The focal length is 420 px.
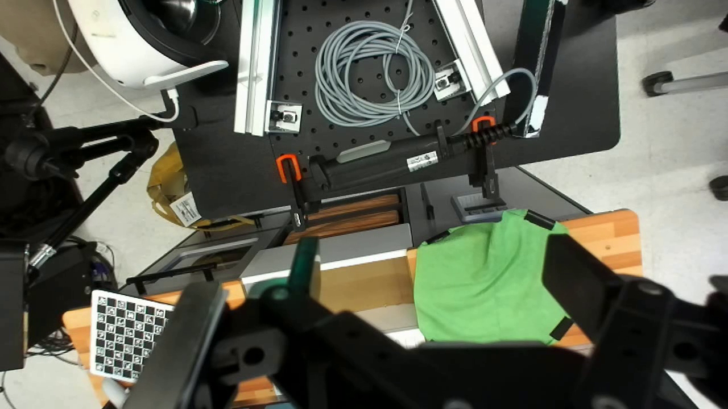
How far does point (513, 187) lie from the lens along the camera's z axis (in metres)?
1.019

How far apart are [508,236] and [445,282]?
145mm

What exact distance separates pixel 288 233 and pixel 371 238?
0.323 meters

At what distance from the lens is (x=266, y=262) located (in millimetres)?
931

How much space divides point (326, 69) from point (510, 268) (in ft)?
1.582

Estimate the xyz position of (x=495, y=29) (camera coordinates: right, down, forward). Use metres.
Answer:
(0.204, -0.276, 0.653)

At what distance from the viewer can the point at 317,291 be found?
14.4 cm

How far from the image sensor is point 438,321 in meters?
0.795

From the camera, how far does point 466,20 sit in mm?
621

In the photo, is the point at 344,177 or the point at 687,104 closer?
the point at 344,177

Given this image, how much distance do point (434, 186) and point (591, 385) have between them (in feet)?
3.760

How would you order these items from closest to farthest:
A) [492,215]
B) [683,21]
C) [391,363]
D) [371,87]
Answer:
[391,363] < [371,87] < [492,215] < [683,21]

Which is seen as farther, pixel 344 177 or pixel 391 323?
pixel 391 323

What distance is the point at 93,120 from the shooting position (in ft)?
4.773

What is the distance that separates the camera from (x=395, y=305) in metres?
0.936

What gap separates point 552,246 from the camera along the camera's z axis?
0.157 m

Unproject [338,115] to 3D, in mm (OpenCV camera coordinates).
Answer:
(-44, -152, 696)

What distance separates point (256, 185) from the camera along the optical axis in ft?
2.494

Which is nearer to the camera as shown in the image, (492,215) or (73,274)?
(492,215)

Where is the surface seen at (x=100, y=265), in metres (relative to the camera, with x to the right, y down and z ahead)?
(-0.980, 0.221, 1.551)

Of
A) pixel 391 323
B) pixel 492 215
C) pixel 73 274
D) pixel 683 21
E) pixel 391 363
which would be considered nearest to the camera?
pixel 391 363

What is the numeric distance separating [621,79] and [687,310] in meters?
1.315

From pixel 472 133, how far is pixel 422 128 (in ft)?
0.282
